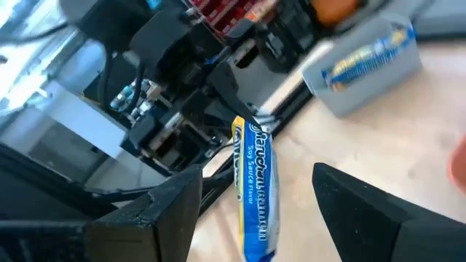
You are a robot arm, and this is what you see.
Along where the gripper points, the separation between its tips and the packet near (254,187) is 8 cm.
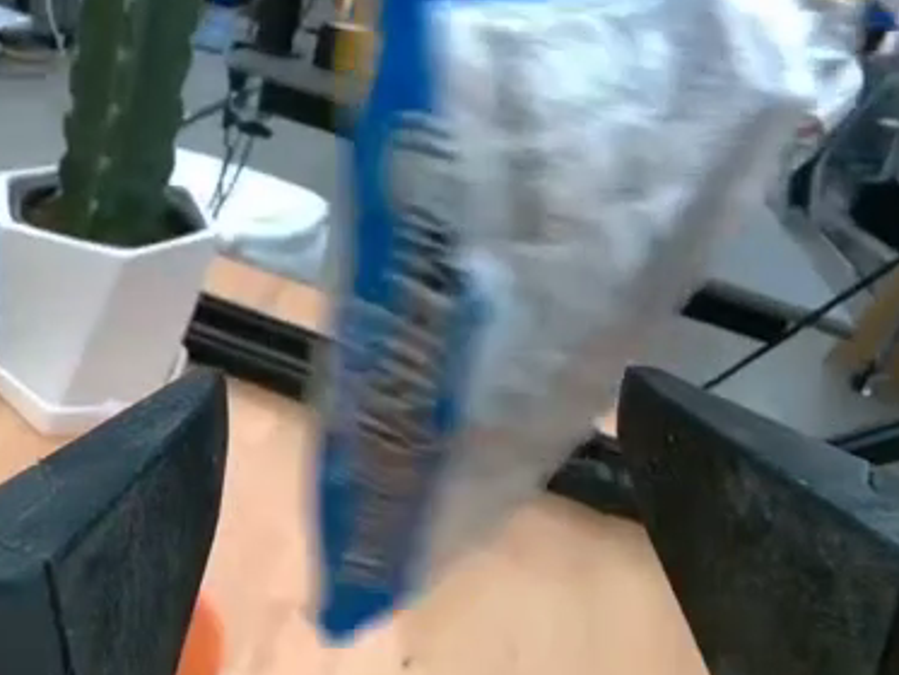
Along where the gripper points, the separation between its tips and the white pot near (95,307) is 32 cm.
